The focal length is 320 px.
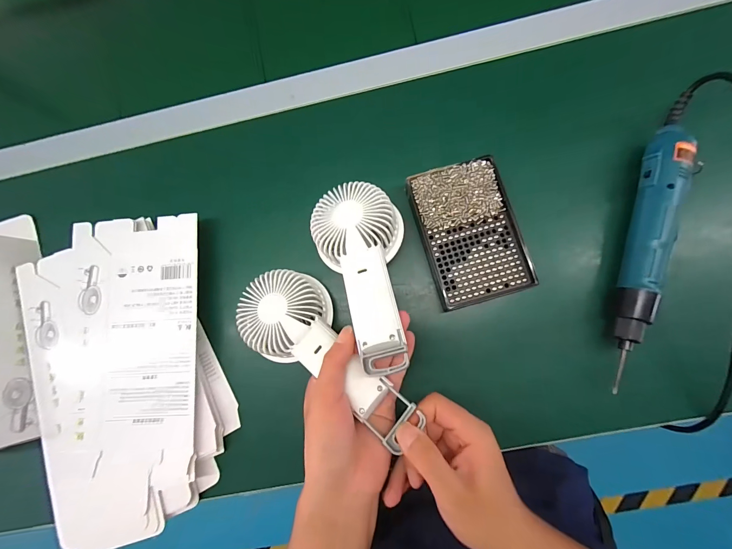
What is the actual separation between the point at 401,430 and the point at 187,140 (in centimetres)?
35.5

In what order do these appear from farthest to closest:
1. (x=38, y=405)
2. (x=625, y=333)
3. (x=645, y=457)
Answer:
(x=645, y=457)
(x=38, y=405)
(x=625, y=333)

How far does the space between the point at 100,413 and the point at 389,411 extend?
0.279 meters

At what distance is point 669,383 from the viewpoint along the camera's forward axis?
0.993ft

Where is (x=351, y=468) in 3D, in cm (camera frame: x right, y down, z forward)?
(-1.1, 14.4, 23.6)

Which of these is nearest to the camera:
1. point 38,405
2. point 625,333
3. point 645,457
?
point 625,333

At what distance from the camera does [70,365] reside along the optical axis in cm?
31.9

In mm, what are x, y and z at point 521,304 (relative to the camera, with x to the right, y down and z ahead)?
(171, 33, 350)

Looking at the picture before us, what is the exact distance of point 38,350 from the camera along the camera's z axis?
0.329 m

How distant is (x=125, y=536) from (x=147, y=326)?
19.1cm

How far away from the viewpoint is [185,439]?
11.79 inches

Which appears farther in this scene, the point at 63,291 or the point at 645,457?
the point at 645,457

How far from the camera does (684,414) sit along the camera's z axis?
0.292 metres

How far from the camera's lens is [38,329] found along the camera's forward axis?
330 millimetres

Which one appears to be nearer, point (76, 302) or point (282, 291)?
point (282, 291)

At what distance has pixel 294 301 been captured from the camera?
29.1cm

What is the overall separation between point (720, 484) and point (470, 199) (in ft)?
4.227

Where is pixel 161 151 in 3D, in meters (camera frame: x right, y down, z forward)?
(-0.222, -0.134, 0.344)

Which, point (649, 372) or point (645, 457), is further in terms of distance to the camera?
point (645, 457)

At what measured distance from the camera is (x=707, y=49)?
34.9 cm

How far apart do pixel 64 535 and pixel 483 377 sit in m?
0.434

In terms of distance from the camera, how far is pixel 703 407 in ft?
0.942

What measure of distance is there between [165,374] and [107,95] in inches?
44.76
